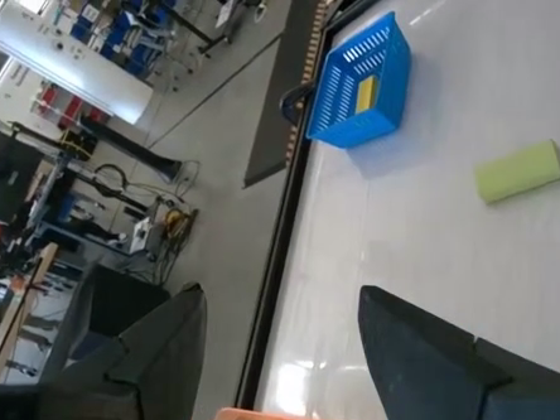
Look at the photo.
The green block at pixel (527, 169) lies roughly 310 mm from the fingertips.
